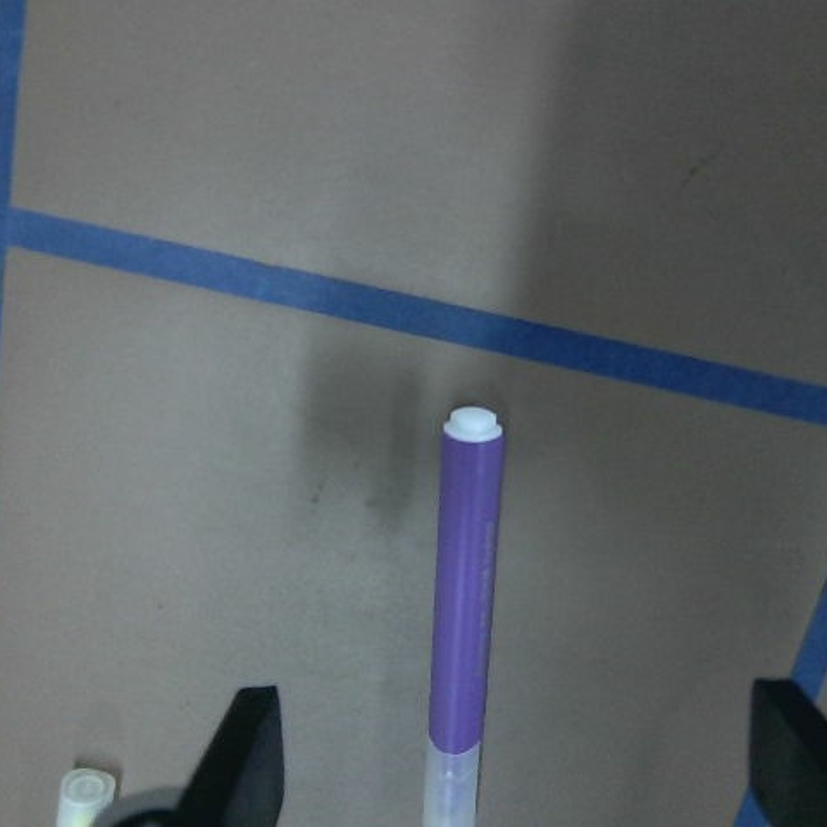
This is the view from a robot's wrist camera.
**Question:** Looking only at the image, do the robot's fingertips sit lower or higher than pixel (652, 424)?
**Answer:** lower

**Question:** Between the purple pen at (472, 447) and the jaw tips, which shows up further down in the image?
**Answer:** the jaw tips

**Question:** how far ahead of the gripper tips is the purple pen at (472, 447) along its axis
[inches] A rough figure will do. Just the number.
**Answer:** 2

